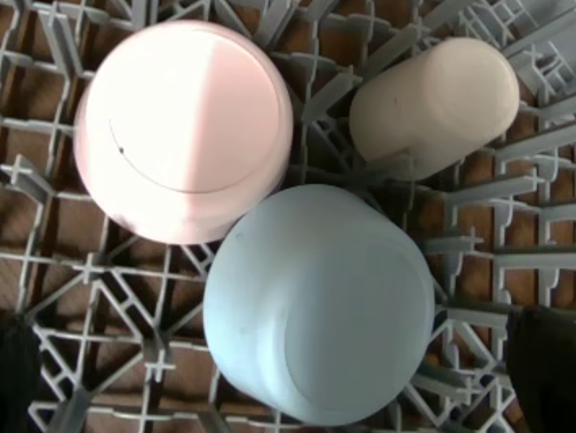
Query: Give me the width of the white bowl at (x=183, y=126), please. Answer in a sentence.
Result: A gripper closing on the white bowl at (x=183, y=126) needs an opening of about 4.3 inches.
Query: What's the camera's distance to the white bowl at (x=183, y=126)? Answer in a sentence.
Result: The range from the camera to the white bowl at (x=183, y=126) is 9.8 inches.
